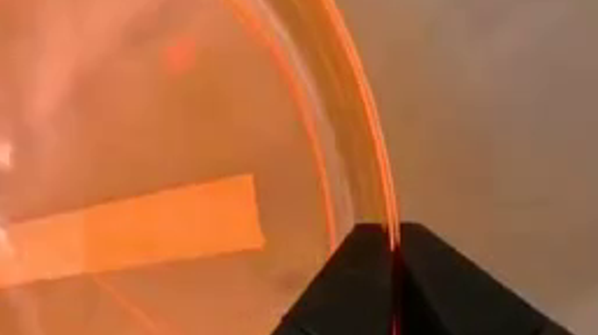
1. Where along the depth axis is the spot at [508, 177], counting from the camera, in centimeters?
13.8 cm or so.
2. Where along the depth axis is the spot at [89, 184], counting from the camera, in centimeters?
16.2 cm or so.
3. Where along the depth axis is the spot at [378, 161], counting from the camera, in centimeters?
14.2 cm or so.
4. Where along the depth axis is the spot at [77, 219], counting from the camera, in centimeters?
16.4 cm or so.
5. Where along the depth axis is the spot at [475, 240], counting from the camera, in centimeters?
14.1 cm or so.
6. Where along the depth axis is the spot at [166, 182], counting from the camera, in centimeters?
15.5 cm or so.
